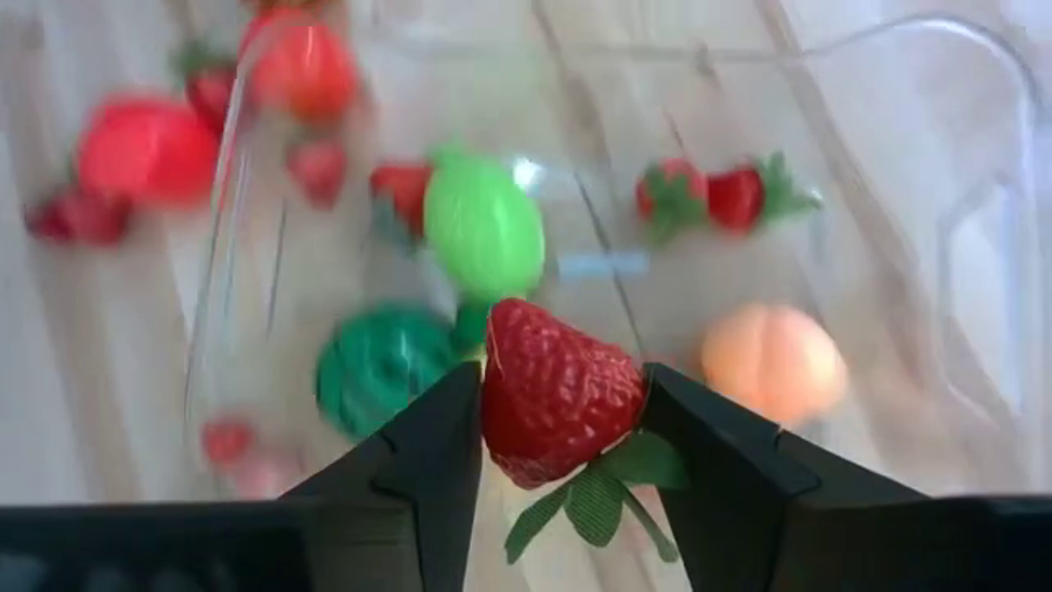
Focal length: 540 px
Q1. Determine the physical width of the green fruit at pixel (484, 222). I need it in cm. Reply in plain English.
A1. In reality, the green fruit at pixel (484, 222) is 5.3 centimeters wide.

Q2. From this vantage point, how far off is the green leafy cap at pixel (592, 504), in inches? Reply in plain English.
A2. The depth of the green leafy cap at pixel (592, 504) is 3.8 inches.

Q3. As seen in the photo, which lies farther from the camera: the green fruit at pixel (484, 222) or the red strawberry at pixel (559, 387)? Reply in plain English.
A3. For the green fruit at pixel (484, 222) versus the red strawberry at pixel (559, 387), the deeper object is the green fruit.

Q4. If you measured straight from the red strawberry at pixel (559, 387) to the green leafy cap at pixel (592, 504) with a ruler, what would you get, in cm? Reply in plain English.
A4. The red strawberry at pixel (559, 387) and the green leafy cap at pixel (592, 504) are 2.3 centimeters apart.

